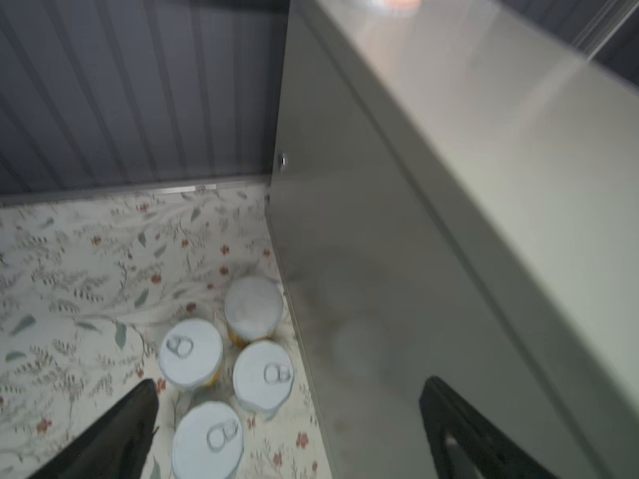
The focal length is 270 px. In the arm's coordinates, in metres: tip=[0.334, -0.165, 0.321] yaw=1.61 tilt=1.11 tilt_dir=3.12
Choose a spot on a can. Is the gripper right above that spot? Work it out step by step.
Can: at (207, 441)
Spot straight below the gripper: (256, 438)
Gap right in the image ≈ -0.052 m
Gap up in the image ≈ -0.004 m
Image right, in the arm's axes = (cos(yaw), sin(yaw)) = (cos(1.61), sin(1.61)) = (-0.039, 0.999)
Image up, in the arm's axes = (-sin(yaw), cos(yaw)) = (-0.999, -0.039)
Move = gap right × image right + gap up × image up = -0.052 × (-0.039, 0.999) + (-0.004) × (-0.999, -0.039) = (0.006, -0.052) m
Goal = tip + move = (0.334, -0.165) + (0.006, -0.052) = (0.340, -0.217) m
Length of the move = √(0.006² + (-0.052)²) = 0.052 m
Lined up (within 0.02 m)? 0.052 ≥ 0.02, so no
